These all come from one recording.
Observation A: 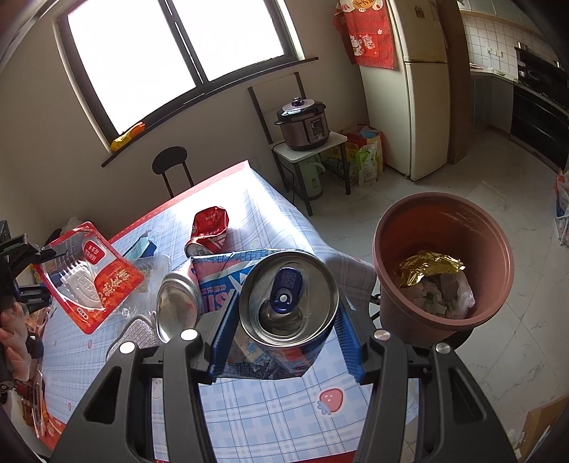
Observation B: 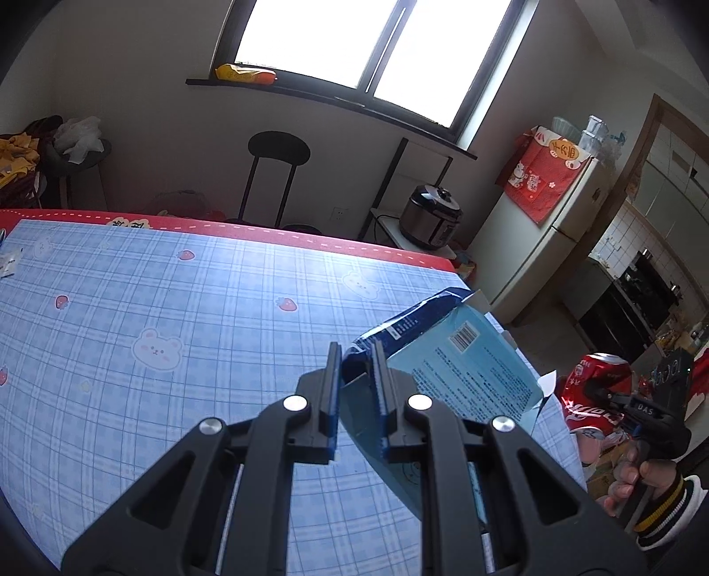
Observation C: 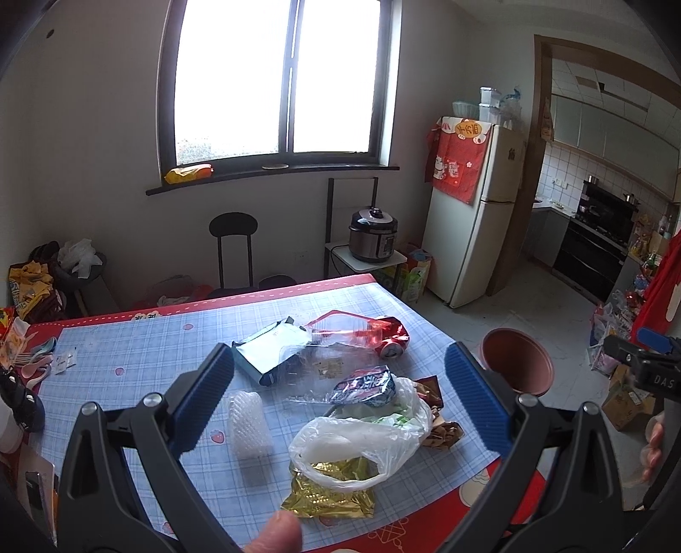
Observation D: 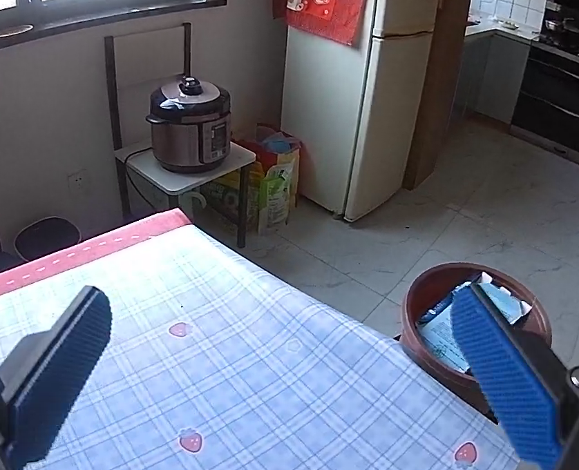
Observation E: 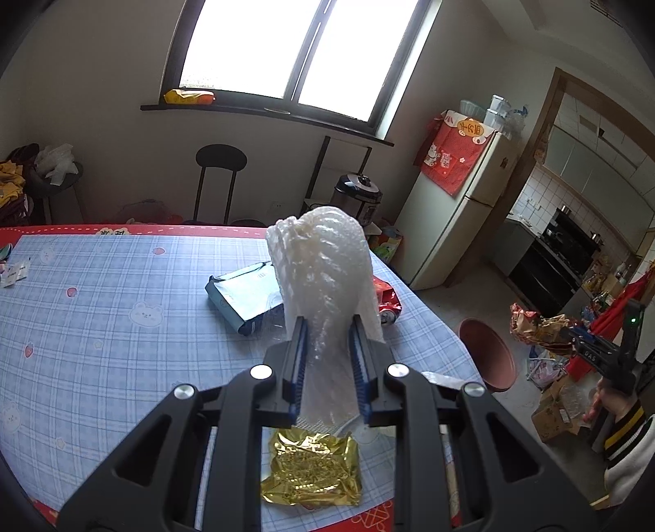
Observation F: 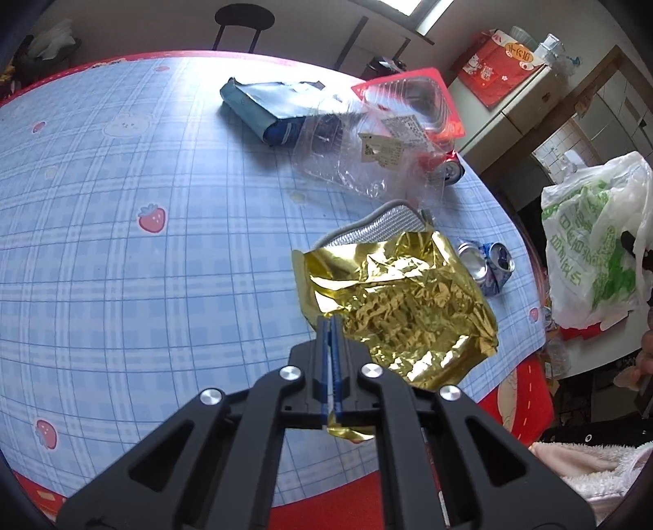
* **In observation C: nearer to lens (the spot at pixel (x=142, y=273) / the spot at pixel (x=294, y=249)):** The spot at pixel (x=142, y=273).
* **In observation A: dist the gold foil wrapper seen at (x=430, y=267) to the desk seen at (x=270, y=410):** 33.3 cm.
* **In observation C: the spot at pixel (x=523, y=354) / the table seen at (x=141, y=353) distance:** 107.3 cm.
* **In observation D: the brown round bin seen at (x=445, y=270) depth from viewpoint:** 70.1 cm.
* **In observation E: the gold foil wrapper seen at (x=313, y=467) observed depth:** 23.8 cm.
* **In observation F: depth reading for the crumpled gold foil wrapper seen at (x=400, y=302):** 12.7 cm.
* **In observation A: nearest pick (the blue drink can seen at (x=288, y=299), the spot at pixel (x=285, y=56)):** The blue drink can seen at (x=288, y=299).
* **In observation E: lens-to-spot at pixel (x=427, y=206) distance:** 170.8 cm.
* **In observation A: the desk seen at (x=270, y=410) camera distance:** 17.6 cm.
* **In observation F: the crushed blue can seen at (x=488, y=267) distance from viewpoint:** 30.7 cm.
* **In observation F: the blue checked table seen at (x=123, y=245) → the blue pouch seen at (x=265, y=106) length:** 19.5 cm.
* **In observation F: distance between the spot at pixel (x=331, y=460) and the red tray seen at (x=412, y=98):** 38.3 cm.
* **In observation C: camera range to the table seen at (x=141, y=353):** 47.0 cm.
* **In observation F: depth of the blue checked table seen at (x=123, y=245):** 14.6 cm.
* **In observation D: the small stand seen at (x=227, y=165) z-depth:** 144.3 cm.
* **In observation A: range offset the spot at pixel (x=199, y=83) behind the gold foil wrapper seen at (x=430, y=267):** 76.8 cm.
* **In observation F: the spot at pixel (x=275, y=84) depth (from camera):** 28.8 cm.
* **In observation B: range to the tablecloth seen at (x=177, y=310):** 29.5 cm.
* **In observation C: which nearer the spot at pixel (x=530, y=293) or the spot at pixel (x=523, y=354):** The spot at pixel (x=523, y=354).
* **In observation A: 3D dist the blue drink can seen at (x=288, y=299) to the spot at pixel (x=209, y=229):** 30.5 cm.
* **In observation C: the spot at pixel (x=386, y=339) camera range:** 53.2 cm.
